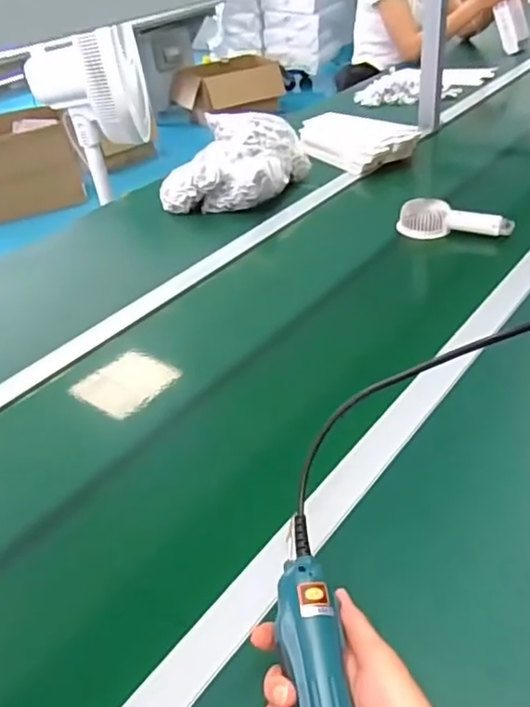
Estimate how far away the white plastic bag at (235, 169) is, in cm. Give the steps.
Edge pixels: (165, 177), (310, 170)
True size ≈ 28.3 cm
Size in pixels = √((310 - 165)² + (177 - 170)²) = 145 px
Focal length ≈ 600 px
Distance = focal length × true size / size in pixels = 600 × 28.3 / 145 = 117.1 cm
